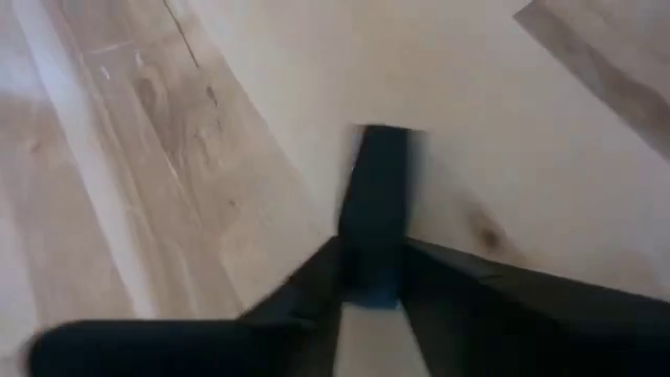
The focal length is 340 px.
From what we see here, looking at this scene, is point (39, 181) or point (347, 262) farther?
point (39, 181)

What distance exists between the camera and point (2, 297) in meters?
0.149

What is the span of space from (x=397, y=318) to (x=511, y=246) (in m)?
0.039

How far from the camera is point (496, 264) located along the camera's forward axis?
91mm

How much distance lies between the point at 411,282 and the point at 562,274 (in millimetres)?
42

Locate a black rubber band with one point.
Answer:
[376,204]

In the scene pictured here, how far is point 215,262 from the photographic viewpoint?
0.400 feet

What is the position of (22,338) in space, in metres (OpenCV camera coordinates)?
(-0.133, 0.062, 0.142)

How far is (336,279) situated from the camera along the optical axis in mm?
74

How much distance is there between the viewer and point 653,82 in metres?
0.092

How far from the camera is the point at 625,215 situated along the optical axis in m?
0.089

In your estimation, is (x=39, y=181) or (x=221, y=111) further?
(x=39, y=181)

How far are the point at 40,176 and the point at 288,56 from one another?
12.9 cm

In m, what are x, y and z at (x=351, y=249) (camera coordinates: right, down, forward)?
(0.004, 0.016, 0.094)

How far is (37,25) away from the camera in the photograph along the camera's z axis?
17.2 cm

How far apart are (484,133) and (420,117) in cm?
2.0

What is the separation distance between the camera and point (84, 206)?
144mm

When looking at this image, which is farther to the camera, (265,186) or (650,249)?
(265,186)
